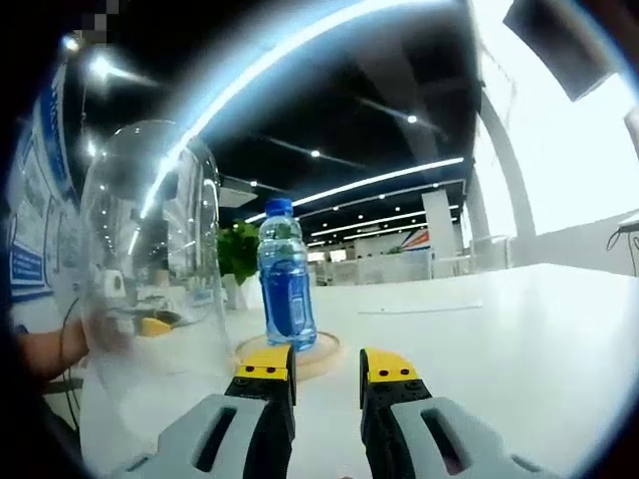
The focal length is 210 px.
How far away does the spot at (x=464, y=156) sit from the point where this was shot? No need to be exact. Tell me briefly.
Answer: I'd say 347 cm.
Work out how far the spot at (x=278, y=81) is from the camera's viewpoint. No need to be exact. Tell me briefly.
Answer: The depth is 194 cm.
Is it the case that the spot at (x=279, y=304) lies farther from the camera than the spot at (x=234, y=332)? Write 1 for yes and 0 for no.
Answer: 0
The spot at (x=405, y=326) or the spot at (x=460, y=87), which one's closer? Tell me briefly.
Answer: Pretty sure it's the spot at (x=405, y=326).
The spot at (x=455, y=262) is how far from the camera? No need to be exact. Tell me briefly.
Answer: Roughly 270 cm from the viewpoint.
